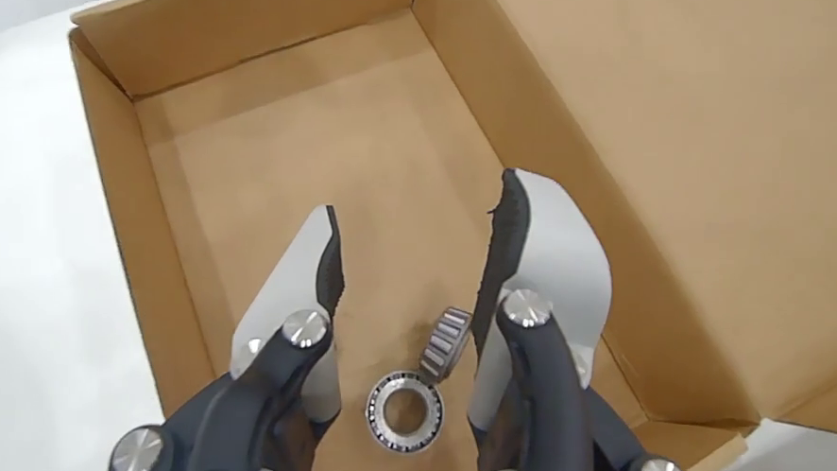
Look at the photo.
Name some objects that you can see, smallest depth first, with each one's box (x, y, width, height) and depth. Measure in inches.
- metal roller bearing: [366, 371, 78, 82]; 8.3 in
- metal roller bearing: [419, 306, 52, 78]; 8.3 in

